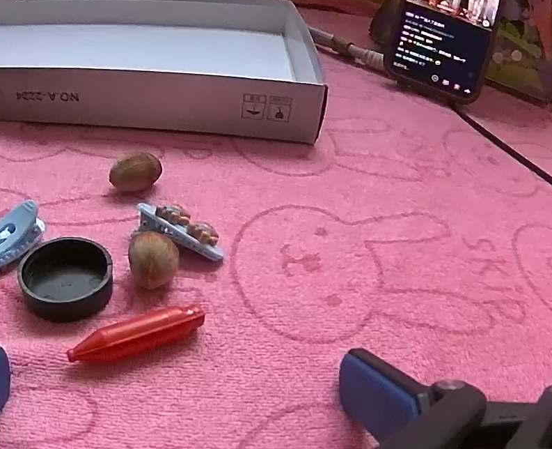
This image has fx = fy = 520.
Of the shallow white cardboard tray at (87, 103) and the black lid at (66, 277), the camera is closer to the black lid.
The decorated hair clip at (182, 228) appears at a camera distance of 195 mm.
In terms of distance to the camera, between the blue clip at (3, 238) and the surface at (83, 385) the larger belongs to the blue clip at (3, 238).
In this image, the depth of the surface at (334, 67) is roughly 402 mm.
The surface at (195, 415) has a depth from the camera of 143 mm.
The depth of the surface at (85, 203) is 217 mm.
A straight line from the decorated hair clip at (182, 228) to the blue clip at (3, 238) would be 69 mm long.
